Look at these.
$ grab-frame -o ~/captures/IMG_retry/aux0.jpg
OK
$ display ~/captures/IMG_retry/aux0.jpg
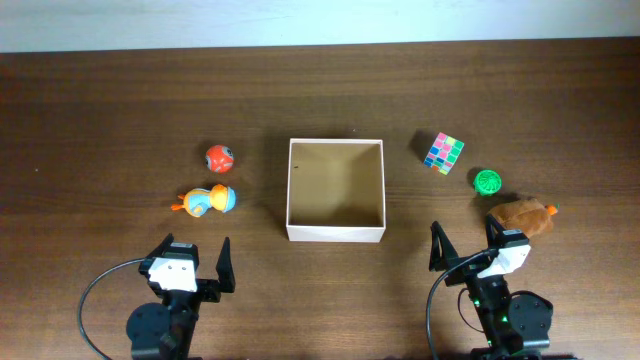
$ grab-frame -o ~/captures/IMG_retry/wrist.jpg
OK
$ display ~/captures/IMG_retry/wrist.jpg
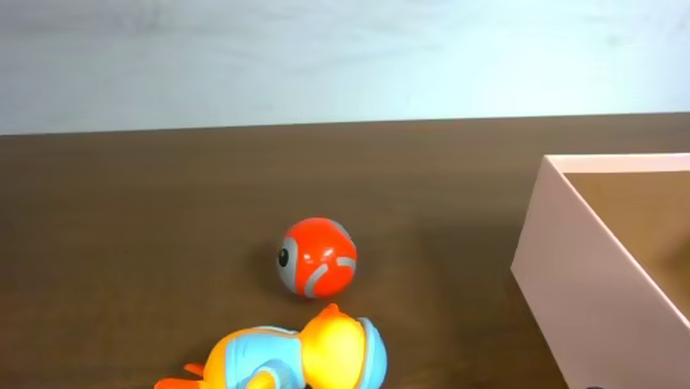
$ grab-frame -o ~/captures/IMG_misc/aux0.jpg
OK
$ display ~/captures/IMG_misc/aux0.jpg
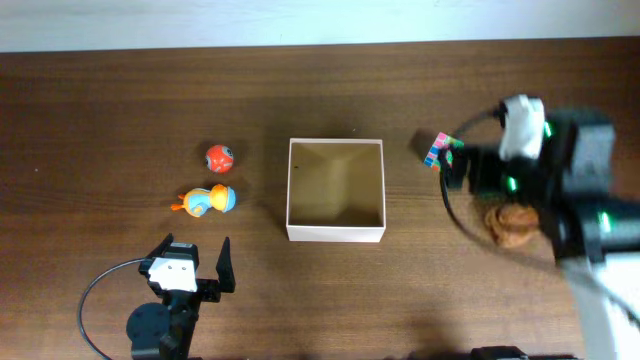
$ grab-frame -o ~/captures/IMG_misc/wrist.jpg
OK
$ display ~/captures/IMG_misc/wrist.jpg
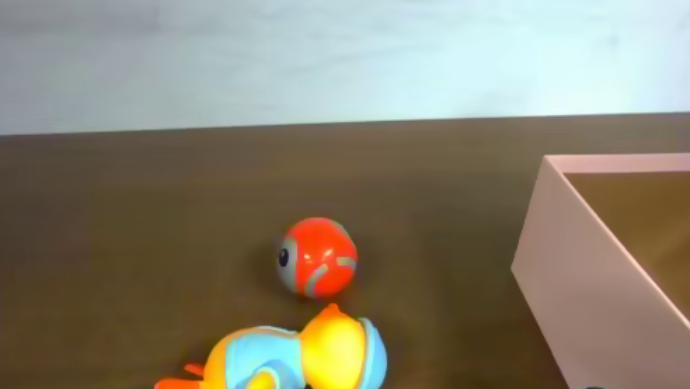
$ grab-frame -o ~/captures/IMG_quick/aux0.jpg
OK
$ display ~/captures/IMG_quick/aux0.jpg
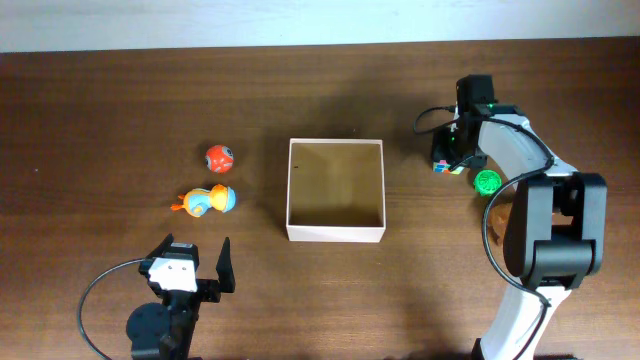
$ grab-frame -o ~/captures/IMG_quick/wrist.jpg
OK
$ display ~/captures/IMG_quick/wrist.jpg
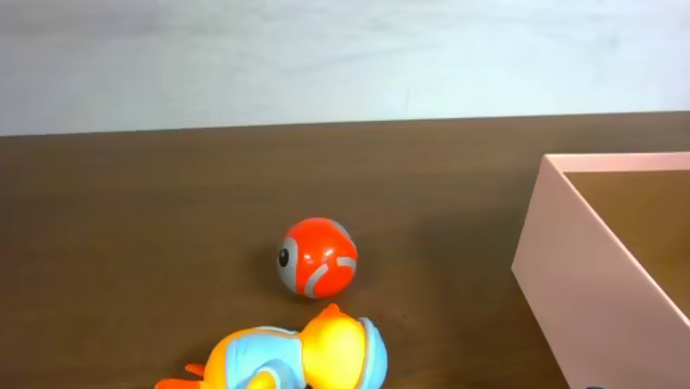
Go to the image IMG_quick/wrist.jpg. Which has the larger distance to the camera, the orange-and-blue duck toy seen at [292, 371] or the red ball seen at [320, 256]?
The red ball
